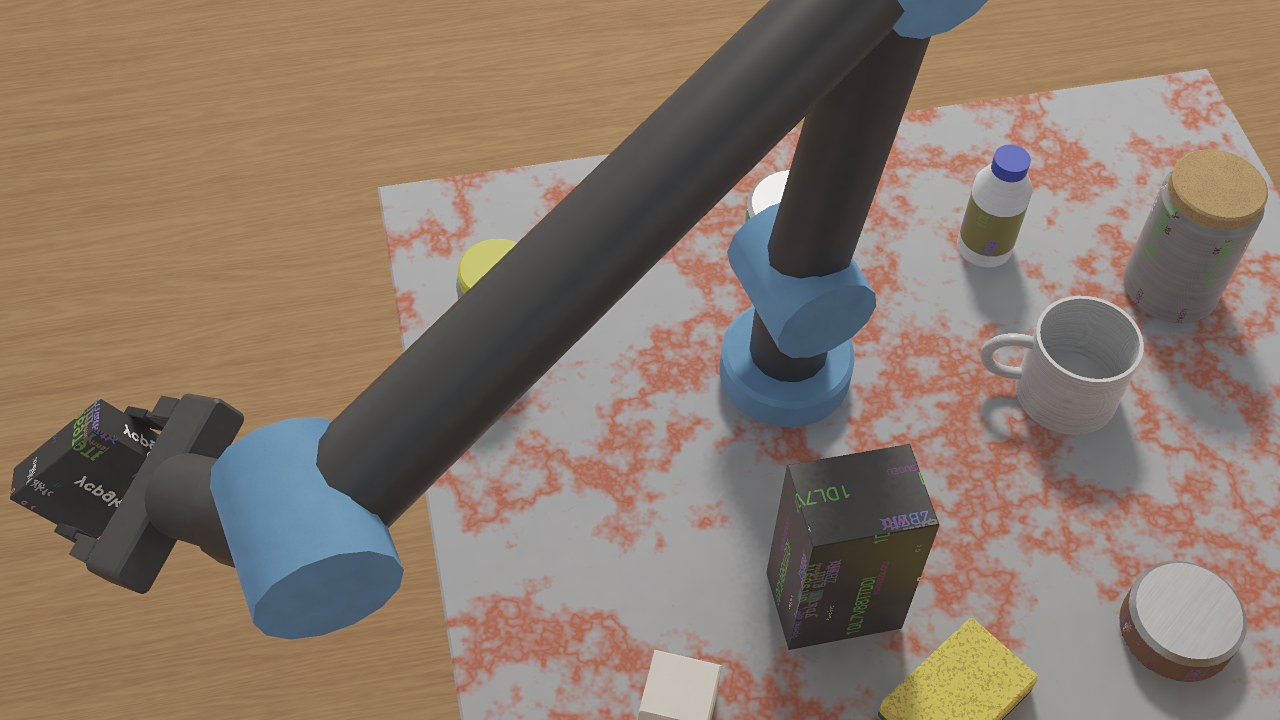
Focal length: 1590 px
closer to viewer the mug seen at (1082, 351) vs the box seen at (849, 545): the box
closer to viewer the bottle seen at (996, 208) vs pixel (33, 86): the bottle seen at (996, 208)
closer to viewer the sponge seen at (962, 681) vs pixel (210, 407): pixel (210, 407)
